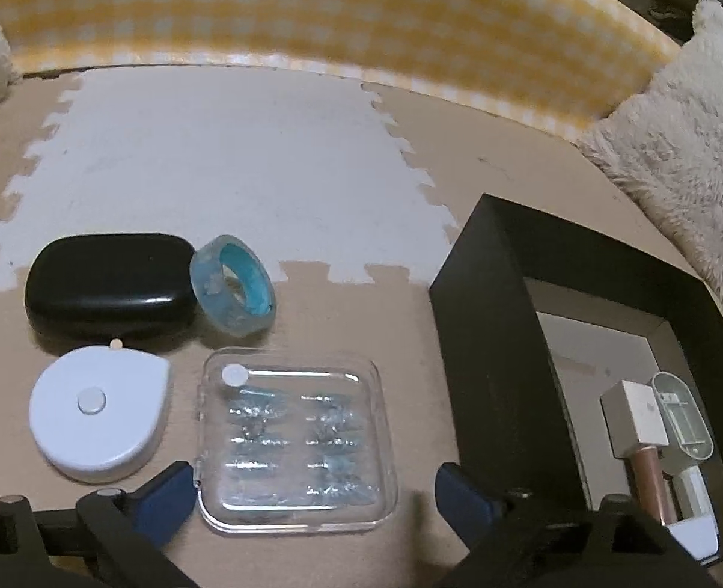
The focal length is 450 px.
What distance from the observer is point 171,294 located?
16.2cm

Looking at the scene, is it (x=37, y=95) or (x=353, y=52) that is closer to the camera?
(x=37, y=95)

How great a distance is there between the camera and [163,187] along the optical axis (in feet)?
0.810

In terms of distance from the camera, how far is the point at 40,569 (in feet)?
0.160

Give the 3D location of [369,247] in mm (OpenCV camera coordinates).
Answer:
(5, -27, 260)

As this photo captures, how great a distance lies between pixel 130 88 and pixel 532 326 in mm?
368

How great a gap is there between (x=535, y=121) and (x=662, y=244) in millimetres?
222

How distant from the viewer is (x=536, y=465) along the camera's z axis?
0.135 m

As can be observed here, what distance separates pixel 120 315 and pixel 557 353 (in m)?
0.229

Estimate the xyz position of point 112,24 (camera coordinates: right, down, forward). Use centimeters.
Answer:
(-22.7, -27.5, 32.9)

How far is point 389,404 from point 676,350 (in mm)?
228

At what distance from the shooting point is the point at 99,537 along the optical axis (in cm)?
6.5

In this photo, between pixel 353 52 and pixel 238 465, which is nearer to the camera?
pixel 238 465

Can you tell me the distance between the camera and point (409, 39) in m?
0.417

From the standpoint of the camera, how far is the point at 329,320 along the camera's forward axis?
0.703 feet

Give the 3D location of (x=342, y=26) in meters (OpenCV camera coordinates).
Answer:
(-0.012, -0.272, 0.394)

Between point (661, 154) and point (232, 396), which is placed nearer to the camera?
point (232, 396)

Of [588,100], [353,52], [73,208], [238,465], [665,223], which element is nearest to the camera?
[238,465]

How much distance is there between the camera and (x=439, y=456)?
0.599ft

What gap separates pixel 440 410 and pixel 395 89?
1.249 ft

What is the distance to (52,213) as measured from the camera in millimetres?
210

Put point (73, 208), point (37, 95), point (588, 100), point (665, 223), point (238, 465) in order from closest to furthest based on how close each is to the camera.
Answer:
point (238, 465) < point (73, 208) < point (37, 95) < point (665, 223) < point (588, 100)

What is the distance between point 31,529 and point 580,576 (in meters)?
0.105
